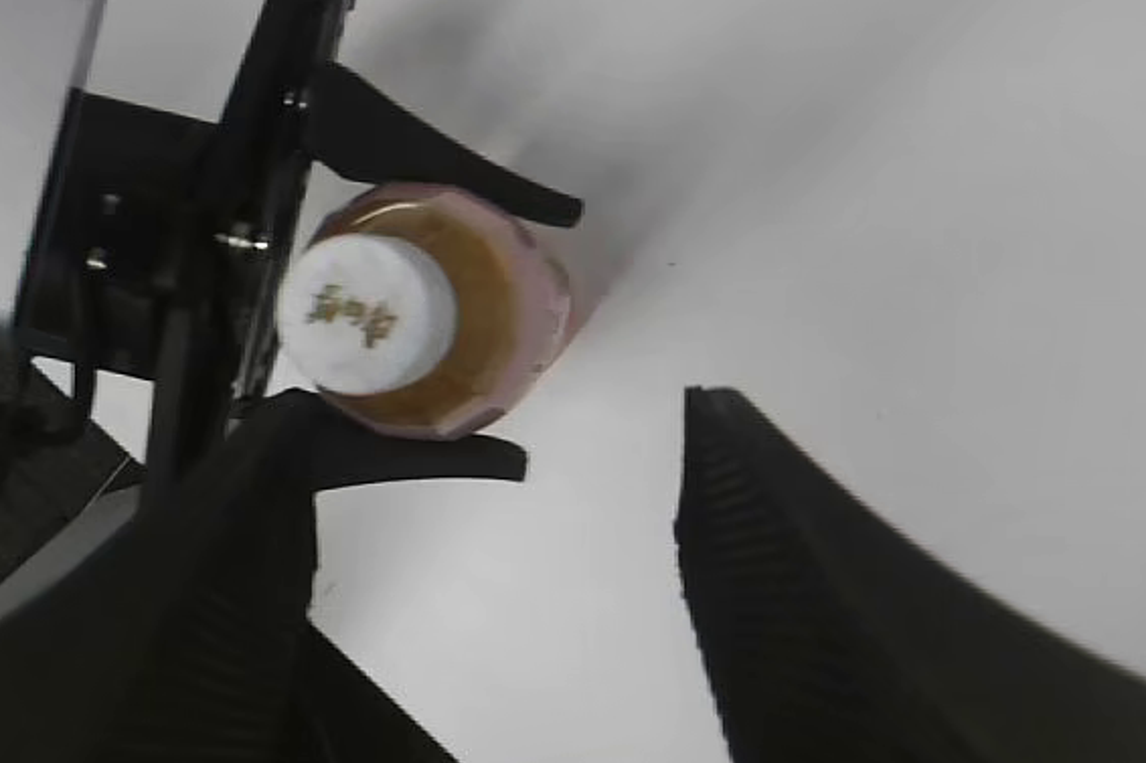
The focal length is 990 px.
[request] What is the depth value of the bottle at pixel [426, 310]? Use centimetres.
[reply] 17.5 centimetres
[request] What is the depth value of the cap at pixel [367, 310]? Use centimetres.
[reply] 17.3 centimetres
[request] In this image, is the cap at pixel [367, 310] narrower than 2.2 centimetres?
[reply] no
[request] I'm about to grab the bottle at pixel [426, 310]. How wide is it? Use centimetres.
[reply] 5.9 centimetres
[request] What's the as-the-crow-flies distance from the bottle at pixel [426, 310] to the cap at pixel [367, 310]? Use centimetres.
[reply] 1.0 centimetres
